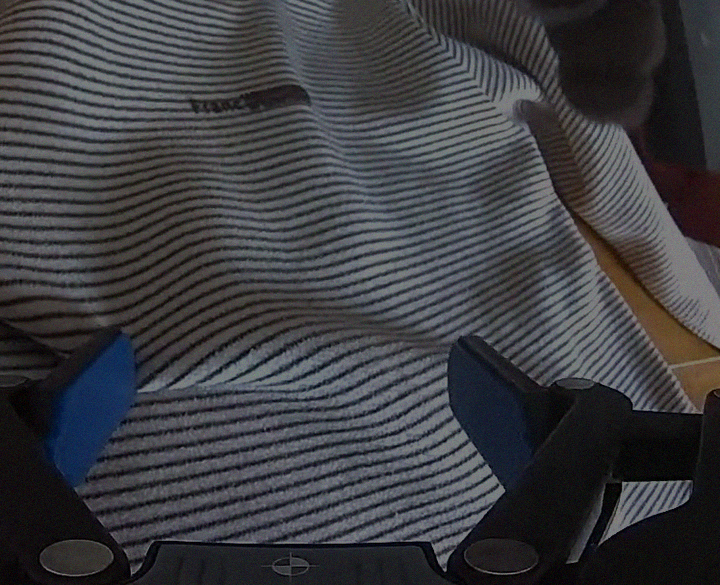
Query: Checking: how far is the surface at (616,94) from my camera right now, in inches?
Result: I'd say 7.6 inches.
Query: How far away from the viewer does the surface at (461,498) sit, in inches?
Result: Roughly 7.6 inches.
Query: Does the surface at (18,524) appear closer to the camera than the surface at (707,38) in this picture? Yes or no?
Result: Yes.
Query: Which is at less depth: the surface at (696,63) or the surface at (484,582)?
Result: I'd say the surface at (484,582).
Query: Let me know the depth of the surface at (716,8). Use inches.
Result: The camera is 6.9 inches from the surface at (716,8).
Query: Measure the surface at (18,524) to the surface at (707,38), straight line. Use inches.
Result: It comes to 8.0 inches.
